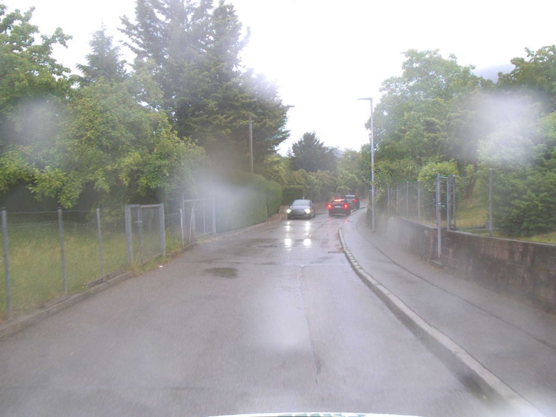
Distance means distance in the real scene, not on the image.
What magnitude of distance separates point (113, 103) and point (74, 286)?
30.2 feet

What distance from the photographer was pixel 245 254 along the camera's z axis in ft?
50.9

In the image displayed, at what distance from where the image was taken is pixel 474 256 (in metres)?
9.94

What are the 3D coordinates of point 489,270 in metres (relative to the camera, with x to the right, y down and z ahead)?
(3.51, 0.98, 9.26)

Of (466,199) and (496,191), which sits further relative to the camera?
(466,199)

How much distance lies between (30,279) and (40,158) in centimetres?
1062

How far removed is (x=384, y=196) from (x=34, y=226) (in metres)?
13.9

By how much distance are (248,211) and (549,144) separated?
69.3 feet

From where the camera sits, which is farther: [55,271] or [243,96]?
[243,96]

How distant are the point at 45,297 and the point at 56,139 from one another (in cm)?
1114

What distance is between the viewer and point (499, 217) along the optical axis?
10370mm

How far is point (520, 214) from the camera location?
9631mm

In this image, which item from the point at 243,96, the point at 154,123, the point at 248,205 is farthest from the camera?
the point at 243,96

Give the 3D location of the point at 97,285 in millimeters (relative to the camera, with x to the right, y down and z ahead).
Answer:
(-2956, 1201, 9304)

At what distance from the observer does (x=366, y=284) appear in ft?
34.0

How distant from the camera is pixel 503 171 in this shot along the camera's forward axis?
31.5ft

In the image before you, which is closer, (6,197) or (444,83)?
(6,197)

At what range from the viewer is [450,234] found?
11414 mm

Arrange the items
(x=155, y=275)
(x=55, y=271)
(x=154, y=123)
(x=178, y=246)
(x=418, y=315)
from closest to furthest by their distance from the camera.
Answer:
(x=418, y=315) < (x=55, y=271) < (x=155, y=275) < (x=178, y=246) < (x=154, y=123)

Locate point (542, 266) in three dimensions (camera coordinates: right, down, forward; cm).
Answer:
(353, 74, 740)

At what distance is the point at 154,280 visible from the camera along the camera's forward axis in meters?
10.5

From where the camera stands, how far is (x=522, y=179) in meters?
9.26

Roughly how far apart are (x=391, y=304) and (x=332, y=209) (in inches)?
1620
